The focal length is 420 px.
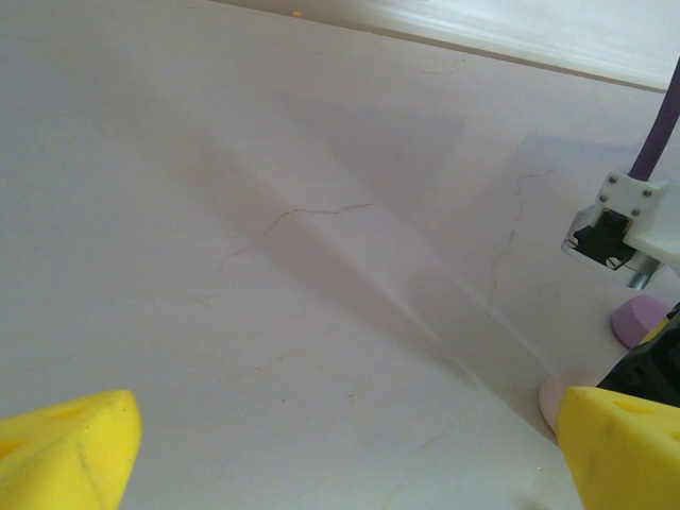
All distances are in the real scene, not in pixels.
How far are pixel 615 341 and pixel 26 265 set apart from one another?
1.251 ft

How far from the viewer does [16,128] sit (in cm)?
26.5

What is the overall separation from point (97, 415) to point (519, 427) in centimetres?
23.0

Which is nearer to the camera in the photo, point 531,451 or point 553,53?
point 531,451

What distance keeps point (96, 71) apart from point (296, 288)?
0.778 ft

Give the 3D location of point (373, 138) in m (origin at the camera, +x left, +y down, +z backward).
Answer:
(-0.029, -0.102, -0.369)

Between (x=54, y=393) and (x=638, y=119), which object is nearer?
(x=54, y=393)

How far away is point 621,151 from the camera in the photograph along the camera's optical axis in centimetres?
49.7

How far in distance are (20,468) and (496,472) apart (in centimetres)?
22.2

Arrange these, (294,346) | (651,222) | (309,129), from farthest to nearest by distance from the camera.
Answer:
1. (309,129)
2. (294,346)
3. (651,222)

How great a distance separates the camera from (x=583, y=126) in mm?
508

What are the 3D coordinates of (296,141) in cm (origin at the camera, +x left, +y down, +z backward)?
(3.5, -9.1, -33.7)

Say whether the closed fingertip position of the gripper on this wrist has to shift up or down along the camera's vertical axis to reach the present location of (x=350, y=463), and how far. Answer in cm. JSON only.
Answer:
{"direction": "down", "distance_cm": 6.7}

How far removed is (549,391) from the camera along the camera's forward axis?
0.855ft

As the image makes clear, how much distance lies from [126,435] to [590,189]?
1.516 feet

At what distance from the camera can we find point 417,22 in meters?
0.522

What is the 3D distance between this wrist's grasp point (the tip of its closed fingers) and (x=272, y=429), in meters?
0.125

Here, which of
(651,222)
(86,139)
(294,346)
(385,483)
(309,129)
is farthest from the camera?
(309,129)

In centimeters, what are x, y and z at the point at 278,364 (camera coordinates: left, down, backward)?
(3.3, 5.9, -22.2)

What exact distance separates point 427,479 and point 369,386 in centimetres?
5.4

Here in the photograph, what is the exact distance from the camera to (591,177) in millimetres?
438

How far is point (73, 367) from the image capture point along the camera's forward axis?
19.4 centimetres

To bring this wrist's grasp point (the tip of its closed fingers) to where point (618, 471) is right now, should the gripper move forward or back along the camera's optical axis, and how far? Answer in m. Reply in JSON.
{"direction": "back", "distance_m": 0.019}

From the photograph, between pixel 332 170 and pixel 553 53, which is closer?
pixel 332 170

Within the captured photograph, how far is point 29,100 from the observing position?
0.925ft

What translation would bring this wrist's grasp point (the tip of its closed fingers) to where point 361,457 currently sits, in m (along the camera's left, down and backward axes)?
(-0.009, 0.066, -0.113)

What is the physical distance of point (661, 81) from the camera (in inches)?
26.59
